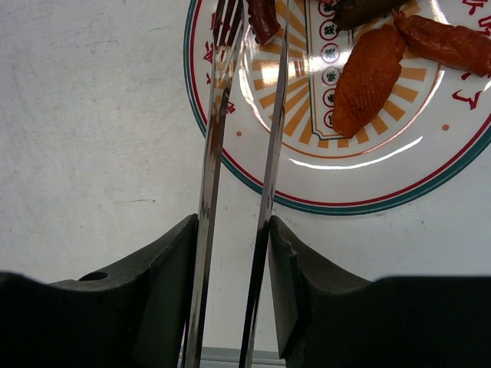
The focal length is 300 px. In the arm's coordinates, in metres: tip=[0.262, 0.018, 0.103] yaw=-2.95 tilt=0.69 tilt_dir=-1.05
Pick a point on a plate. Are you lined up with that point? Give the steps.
Plate: pixel (345, 192)
Going straight down, the gripper lands at: (261, 189)
Offset right in the image ≈ 0.057 m
Offset up in the image ≈ 0.001 m
Image right, in the arm's axes = (cos(yaw), sin(yaw)) = (cos(-2.95), sin(-2.95)) = (-0.982, -0.190)
Image up, in the arm's axes = (-sin(yaw), cos(yaw)) = (0.190, -0.982)
Move = offset right × image right + offset up × image up = 0.057 × (-0.982, -0.190) + 0.001 × (0.190, -0.982) = (-0.056, -0.012) m
Goal = tip + move = (0.262, 0.018) + (-0.056, -0.012) = (0.206, 0.006) m
Distance to move = √((-0.056)² + (-0.012)²) = 0.057 m
Lined up (within 0.02 m)? 0.057 ≥ 0.02, so no
